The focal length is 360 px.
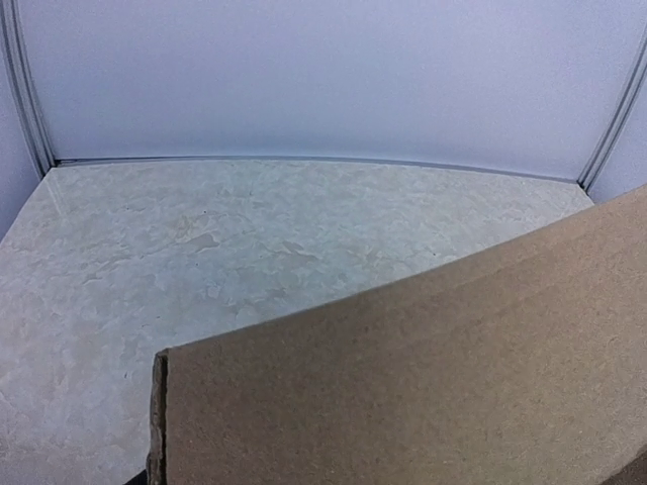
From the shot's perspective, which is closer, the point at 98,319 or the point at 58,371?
the point at 58,371

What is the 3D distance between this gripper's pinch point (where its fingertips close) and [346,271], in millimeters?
328

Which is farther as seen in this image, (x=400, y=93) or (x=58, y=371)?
(x=400, y=93)

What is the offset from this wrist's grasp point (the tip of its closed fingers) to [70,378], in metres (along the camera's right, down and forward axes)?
(-0.253, 0.083, 0.179)

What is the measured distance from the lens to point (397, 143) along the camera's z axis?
627 millimetres

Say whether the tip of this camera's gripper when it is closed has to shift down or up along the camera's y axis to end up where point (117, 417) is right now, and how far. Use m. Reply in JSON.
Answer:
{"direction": "down", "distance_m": 0.108}

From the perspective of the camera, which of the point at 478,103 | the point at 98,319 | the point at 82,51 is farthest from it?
the point at 478,103

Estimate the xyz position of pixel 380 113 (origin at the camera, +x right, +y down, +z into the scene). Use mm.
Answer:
(96, -221, 579)

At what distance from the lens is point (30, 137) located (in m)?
0.476

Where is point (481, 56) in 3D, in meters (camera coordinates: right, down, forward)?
(0.265, -0.316, 0.507)

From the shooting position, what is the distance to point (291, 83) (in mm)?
525

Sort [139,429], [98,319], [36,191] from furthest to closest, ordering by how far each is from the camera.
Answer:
[36,191] > [98,319] > [139,429]

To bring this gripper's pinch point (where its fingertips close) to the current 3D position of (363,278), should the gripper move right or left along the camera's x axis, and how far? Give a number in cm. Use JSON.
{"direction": "right", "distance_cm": 4.4}

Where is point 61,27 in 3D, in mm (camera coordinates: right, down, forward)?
(-414, -338, 380)

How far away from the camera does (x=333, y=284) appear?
40.4cm

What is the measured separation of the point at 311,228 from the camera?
46.7 cm

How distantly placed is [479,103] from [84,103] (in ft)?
2.295

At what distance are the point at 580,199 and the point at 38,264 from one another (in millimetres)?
976

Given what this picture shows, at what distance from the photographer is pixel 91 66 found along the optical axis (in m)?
0.442

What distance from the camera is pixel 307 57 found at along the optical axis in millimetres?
496

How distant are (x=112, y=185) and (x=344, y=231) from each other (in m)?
0.367

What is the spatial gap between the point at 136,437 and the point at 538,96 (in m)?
0.797

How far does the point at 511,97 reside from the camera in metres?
0.566

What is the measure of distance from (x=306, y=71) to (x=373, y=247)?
29.3 centimetres

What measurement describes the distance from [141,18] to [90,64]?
0.386ft

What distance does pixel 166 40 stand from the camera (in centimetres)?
44.3

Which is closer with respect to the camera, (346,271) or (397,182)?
(346,271)
